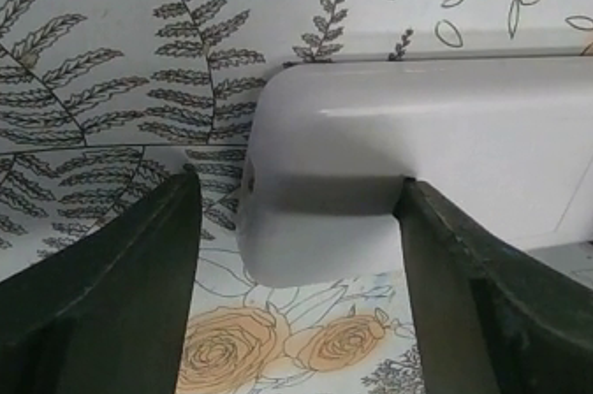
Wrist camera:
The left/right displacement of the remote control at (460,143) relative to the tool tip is 3.4 cm to the right.
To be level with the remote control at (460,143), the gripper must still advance 0.7 cm.
